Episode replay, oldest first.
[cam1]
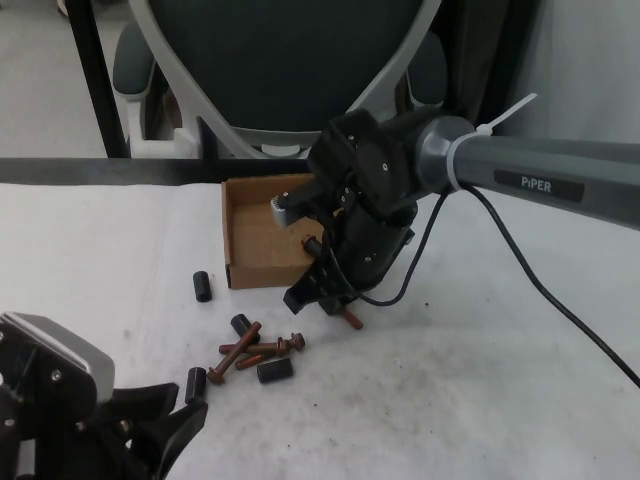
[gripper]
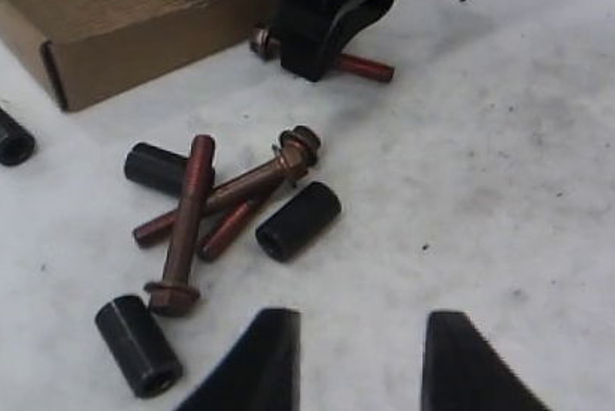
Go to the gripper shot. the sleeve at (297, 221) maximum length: 3.6 cm
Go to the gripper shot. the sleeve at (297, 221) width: 1.8 cm
